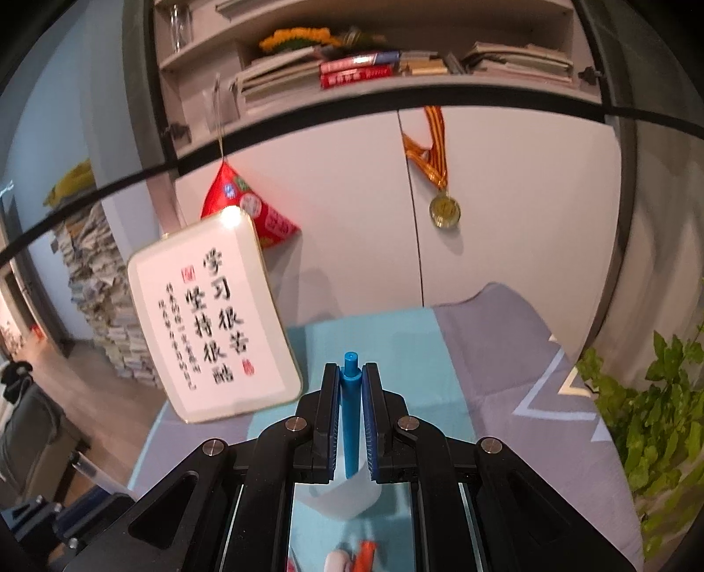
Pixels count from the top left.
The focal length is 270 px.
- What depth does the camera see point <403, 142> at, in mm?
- 419mm
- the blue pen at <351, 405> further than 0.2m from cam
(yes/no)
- no
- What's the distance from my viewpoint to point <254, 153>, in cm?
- 45.2cm
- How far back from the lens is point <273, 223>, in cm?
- 48.4cm
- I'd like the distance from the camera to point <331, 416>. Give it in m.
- 0.088m
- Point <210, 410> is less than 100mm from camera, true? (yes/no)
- no
